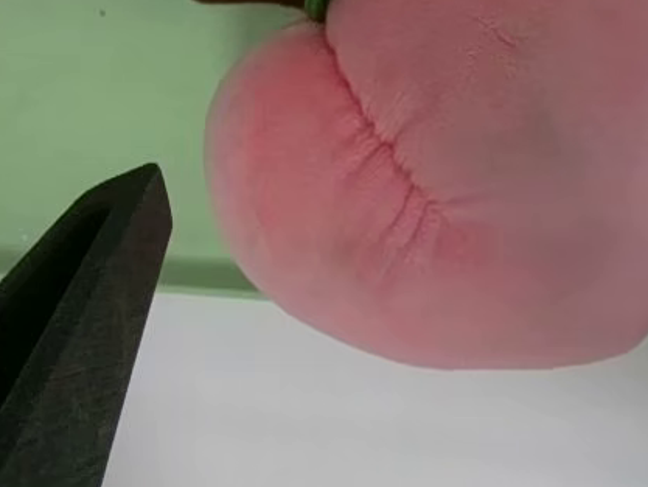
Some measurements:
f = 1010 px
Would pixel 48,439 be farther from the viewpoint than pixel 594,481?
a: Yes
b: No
b

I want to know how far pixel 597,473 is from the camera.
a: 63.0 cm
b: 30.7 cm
b

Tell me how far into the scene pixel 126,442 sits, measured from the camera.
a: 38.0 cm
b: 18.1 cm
a

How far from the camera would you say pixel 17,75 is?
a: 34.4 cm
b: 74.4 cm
a

